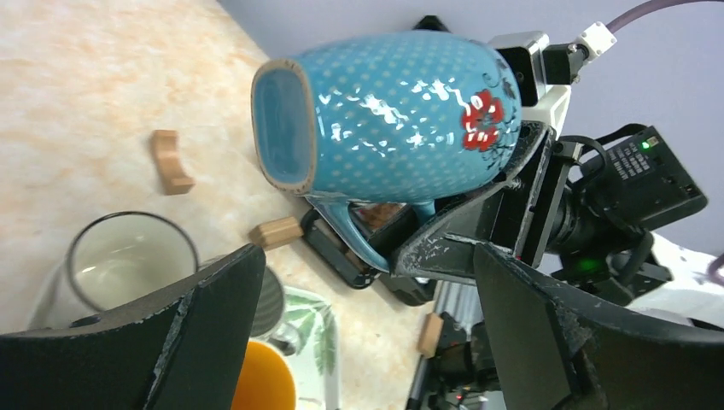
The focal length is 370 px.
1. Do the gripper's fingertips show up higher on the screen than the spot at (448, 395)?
Yes.
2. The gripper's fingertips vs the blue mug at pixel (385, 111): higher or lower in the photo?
Lower.
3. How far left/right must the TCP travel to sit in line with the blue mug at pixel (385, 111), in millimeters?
Right by 6 mm.
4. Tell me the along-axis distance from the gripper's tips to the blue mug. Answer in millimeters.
Around 28 mm.
